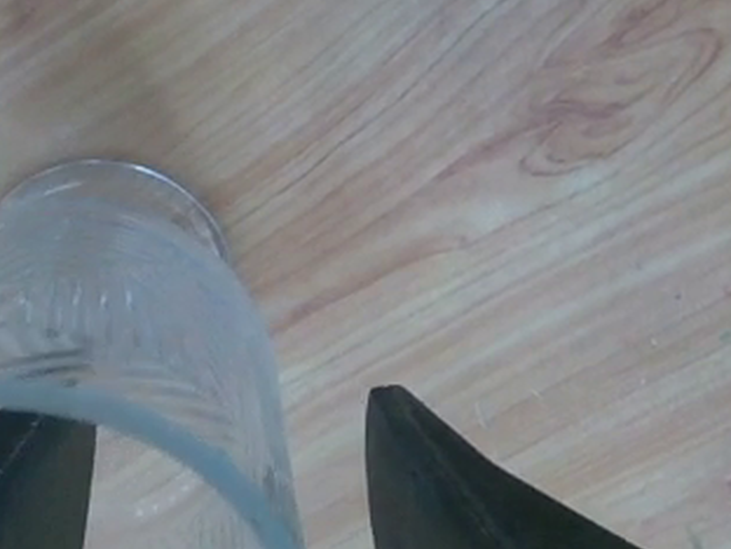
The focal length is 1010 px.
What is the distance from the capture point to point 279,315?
222 mm

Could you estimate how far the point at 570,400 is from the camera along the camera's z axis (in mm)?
240

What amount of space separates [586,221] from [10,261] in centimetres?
13.2

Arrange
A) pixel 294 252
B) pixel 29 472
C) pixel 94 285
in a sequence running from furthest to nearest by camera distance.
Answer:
1. pixel 294 252
2. pixel 94 285
3. pixel 29 472

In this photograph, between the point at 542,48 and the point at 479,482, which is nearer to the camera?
the point at 479,482

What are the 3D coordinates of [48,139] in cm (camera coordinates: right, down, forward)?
(-6.5, -2.8, 20.0)

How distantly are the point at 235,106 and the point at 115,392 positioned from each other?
11.1cm

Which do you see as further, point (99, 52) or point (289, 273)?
point (289, 273)

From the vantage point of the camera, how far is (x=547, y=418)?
0.791 feet

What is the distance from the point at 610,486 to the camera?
9.86 inches

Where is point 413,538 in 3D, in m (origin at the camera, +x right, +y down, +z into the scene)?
(0.005, 0.027, 0.106)

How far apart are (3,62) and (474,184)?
0.328 ft

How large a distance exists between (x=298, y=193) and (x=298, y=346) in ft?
0.116

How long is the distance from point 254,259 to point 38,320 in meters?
0.103

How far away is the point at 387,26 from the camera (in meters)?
0.203

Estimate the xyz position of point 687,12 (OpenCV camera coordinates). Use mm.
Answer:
(63, -52, 211)

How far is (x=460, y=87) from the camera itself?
209 millimetres

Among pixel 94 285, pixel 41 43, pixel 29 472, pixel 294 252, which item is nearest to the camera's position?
pixel 29 472

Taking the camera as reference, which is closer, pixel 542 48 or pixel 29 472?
pixel 29 472

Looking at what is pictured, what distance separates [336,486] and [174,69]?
0.341ft

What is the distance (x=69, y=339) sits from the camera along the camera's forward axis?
111 mm

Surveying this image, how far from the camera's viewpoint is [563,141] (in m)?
0.217

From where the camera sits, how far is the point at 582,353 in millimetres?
236
